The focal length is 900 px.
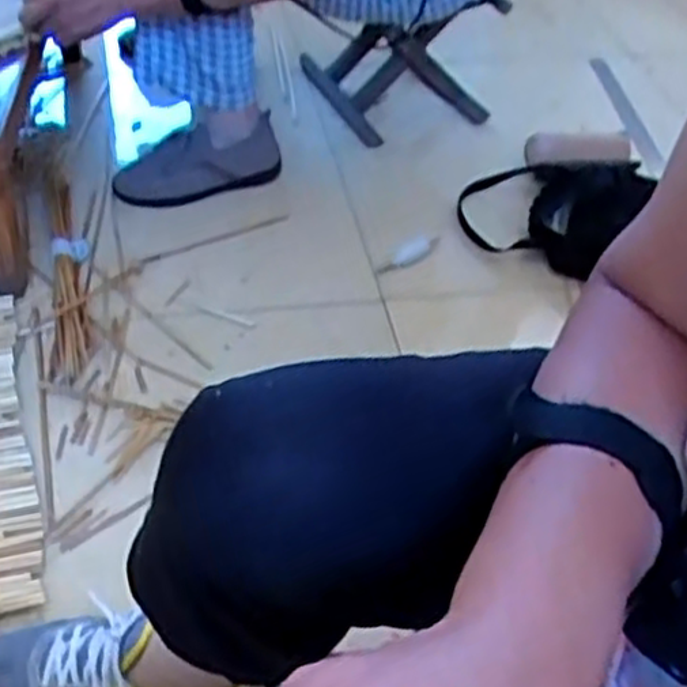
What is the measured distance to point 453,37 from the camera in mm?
1611

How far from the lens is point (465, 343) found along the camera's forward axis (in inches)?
44.63

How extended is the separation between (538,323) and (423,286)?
5.88 inches

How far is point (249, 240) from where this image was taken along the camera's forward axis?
1144mm

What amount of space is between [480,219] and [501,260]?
0.444 ft

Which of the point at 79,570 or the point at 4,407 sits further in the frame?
the point at 4,407

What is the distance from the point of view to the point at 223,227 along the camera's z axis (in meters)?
1.144

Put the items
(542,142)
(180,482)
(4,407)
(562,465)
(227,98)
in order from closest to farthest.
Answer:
(562,465), (180,482), (4,407), (227,98), (542,142)

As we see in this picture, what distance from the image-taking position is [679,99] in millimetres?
1633

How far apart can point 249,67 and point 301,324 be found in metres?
0.338

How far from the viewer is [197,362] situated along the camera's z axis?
1.022 meters

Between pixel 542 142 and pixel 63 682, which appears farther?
pixel 542 142

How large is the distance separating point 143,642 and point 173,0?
0.739m

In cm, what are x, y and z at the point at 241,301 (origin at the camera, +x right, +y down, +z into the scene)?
(-12.4, -5.1, 108.9)

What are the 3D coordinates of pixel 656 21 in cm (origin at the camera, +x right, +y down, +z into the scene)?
(61.7, -63.9, 181.6)

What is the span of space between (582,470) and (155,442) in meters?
0.629

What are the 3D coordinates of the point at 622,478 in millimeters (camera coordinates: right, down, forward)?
(102, 49, 346)

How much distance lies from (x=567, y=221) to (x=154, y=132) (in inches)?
30.41

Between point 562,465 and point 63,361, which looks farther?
point 63,361

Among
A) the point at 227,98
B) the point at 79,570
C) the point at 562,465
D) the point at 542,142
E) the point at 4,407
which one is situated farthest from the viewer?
the point at 542,142

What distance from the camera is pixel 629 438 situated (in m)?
0.357

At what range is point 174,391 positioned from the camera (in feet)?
3.189

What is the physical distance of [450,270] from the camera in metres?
1.133
